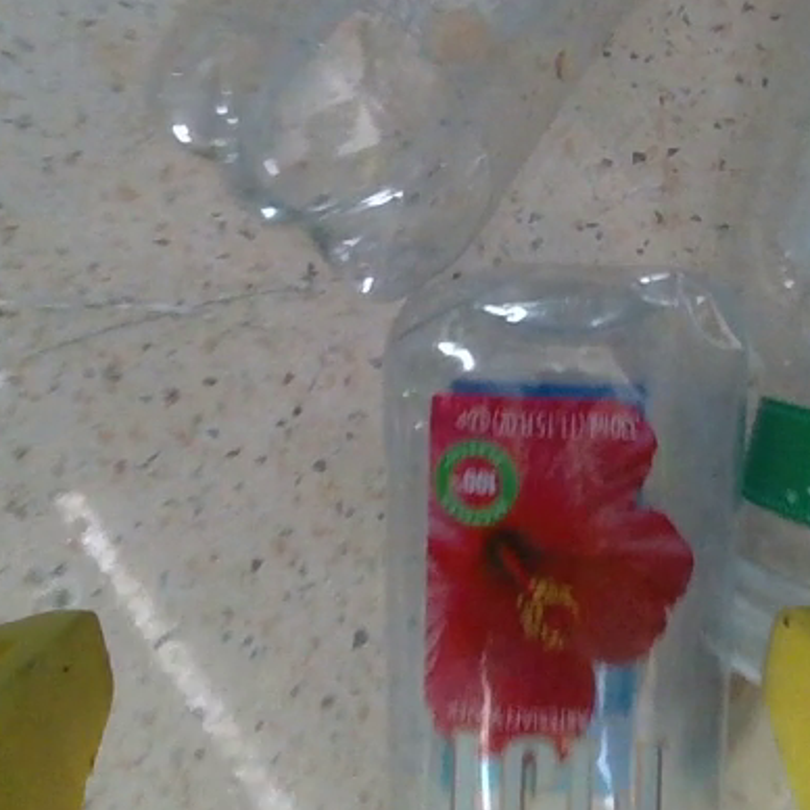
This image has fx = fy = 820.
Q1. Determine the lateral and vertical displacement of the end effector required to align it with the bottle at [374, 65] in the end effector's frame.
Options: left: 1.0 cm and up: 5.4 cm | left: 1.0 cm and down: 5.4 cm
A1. left: 1.0 cm and up: 5.4 cm

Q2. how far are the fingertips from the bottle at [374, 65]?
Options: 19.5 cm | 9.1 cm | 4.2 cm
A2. 9.1 cm

